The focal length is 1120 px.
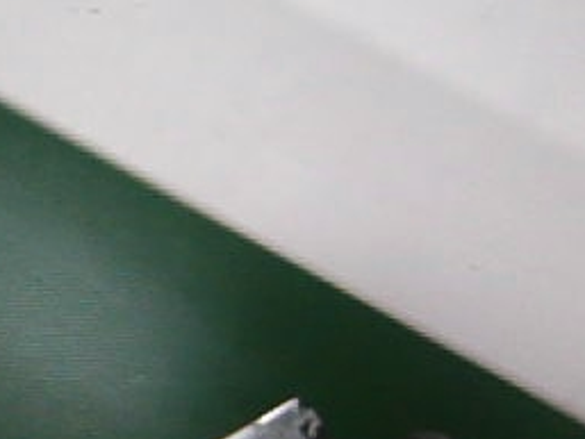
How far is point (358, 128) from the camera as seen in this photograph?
0.351 metres

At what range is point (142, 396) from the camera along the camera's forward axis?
0.902 feet

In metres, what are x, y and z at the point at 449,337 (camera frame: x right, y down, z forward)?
(0.048, 0.036, 0.346)

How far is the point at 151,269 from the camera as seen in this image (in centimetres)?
27.7

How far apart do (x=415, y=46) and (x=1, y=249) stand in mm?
148

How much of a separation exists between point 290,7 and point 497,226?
94 millimetres

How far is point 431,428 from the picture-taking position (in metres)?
0.274

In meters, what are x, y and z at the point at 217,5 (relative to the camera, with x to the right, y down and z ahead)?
(-0.024, -0.067, 0.353)

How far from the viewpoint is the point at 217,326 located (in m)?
0.276

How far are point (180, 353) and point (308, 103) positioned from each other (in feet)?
0.353

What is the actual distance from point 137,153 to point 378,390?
0.390ft

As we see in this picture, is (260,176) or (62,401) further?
(260,176)

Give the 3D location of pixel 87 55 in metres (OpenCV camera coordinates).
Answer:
(-0.065, -0.052, 0.351)

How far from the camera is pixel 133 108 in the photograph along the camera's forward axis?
350mm

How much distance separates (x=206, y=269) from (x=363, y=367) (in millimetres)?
45

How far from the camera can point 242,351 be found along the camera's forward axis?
0.275 m

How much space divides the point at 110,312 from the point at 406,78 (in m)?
0.129

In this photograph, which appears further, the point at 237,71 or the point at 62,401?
the point at 237,71

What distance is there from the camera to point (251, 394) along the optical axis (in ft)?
0.900

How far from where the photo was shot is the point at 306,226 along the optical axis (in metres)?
0.348

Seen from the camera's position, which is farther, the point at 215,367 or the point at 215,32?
the point at 215,32
